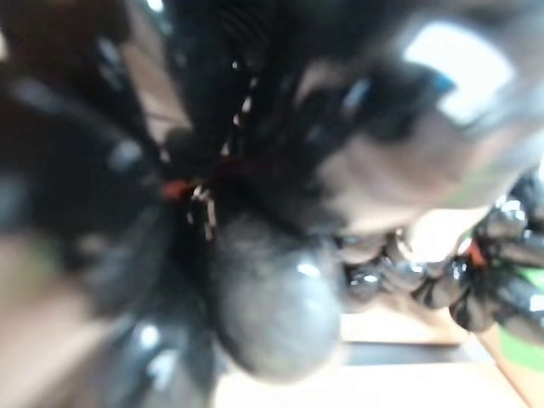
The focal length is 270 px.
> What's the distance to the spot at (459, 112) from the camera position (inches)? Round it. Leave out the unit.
2
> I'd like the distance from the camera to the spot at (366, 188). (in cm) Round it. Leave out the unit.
6
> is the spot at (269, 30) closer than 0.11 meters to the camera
Yes
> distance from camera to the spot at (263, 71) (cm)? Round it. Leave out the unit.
6
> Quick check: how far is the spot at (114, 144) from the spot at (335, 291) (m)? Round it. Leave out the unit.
0.06
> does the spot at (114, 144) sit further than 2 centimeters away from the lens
Yes
